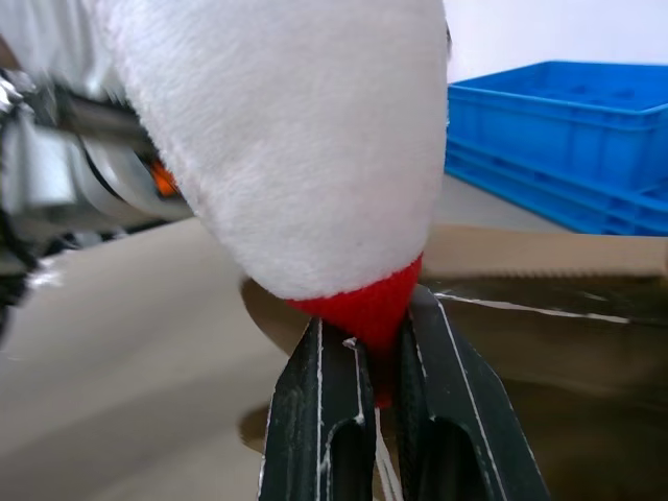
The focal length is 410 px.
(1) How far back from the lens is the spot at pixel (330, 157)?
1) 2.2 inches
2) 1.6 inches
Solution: 1
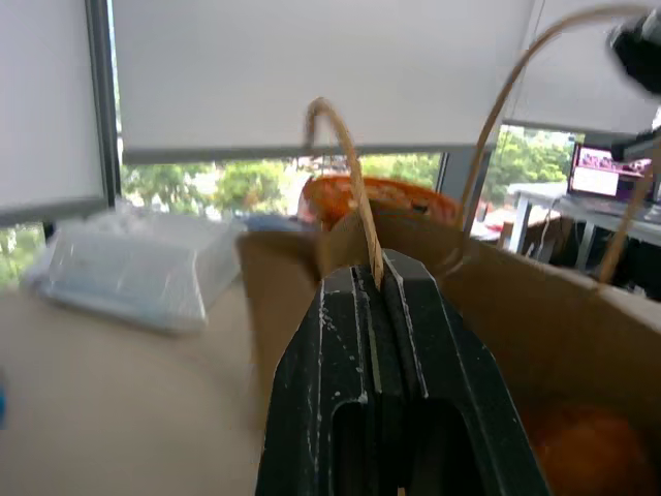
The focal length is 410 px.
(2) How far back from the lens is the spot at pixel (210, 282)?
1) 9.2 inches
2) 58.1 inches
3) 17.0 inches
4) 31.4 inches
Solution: 3
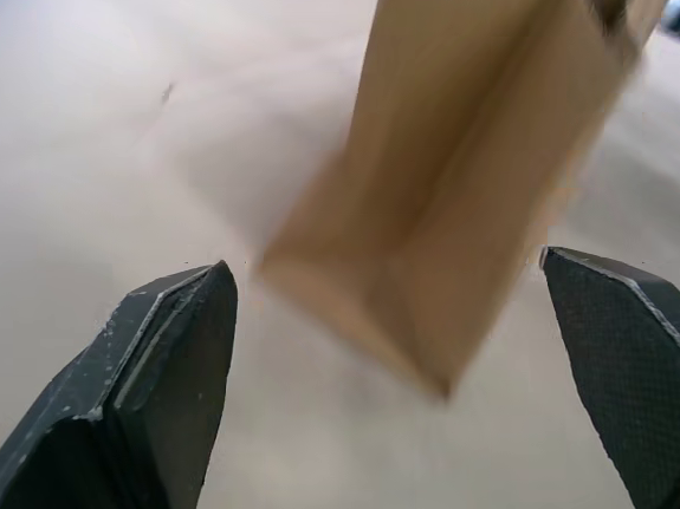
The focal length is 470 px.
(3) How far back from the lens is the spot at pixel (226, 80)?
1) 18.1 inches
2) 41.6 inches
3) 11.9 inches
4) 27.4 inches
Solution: 3
